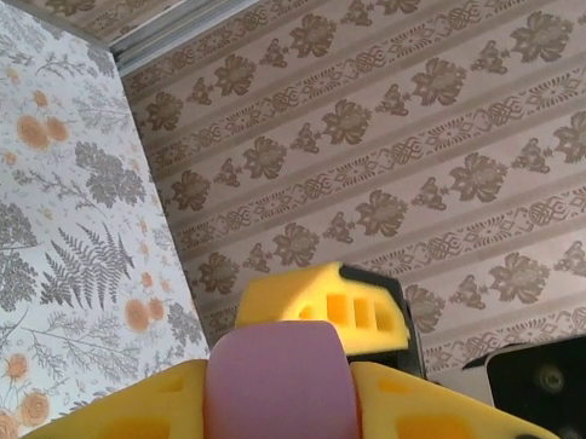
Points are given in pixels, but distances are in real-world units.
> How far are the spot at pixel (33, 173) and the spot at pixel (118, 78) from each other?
0.284 m.
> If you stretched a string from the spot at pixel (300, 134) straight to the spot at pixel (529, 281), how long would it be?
0.369 m.
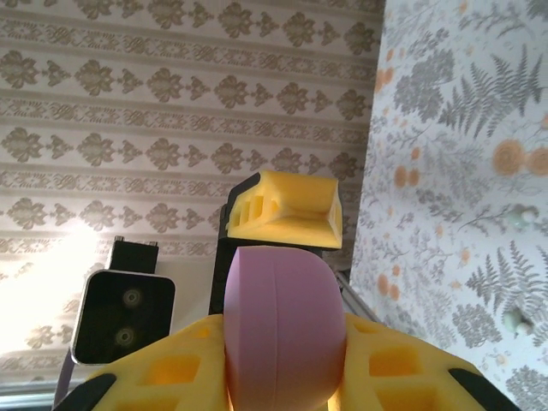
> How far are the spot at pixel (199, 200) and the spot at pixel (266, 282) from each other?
0.694 m.
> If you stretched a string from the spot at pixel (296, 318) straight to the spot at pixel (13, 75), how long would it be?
0.802 m.
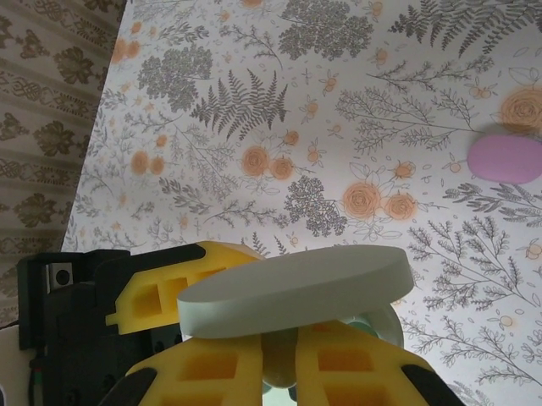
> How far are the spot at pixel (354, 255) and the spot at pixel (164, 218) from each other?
0.456 m.
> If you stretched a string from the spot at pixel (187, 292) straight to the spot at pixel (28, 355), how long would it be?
0.081 m.
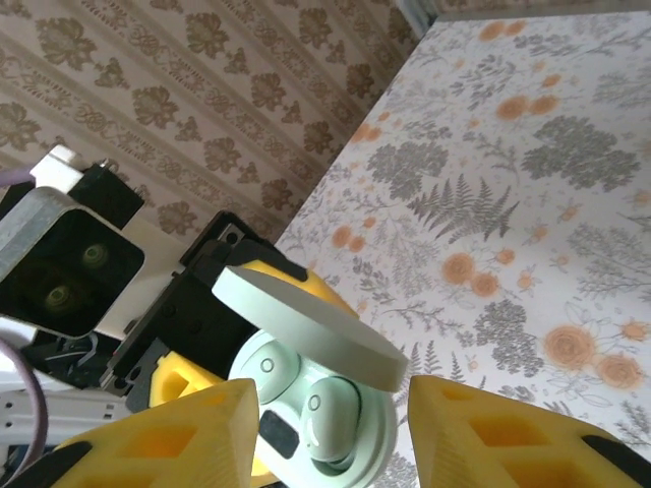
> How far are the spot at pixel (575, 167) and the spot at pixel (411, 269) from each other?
0.223 m.
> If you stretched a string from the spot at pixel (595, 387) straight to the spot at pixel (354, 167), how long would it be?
0.486 m.
